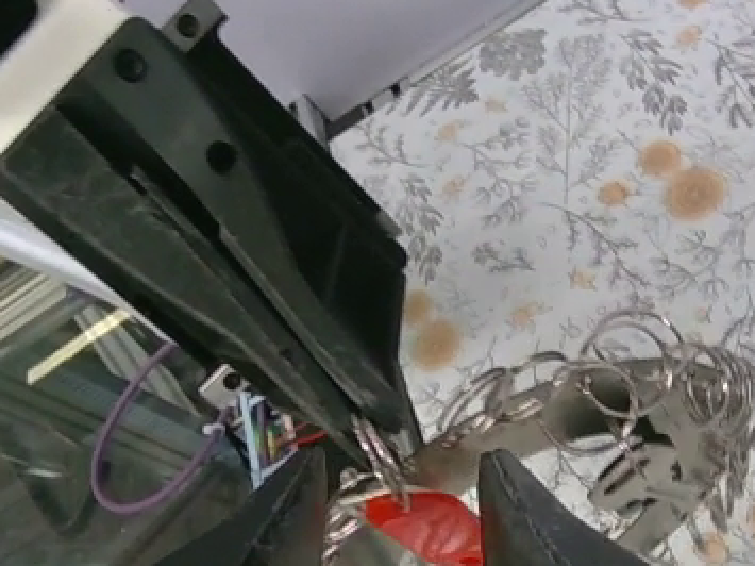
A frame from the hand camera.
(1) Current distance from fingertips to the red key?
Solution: About 0.039 metres
